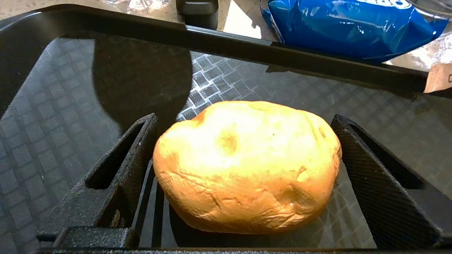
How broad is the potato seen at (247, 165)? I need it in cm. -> About 7.5cm
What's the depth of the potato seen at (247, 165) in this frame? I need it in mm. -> About 86mm
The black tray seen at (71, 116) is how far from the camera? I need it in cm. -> About 14.4cm
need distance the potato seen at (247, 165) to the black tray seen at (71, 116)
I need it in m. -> About 0.123m
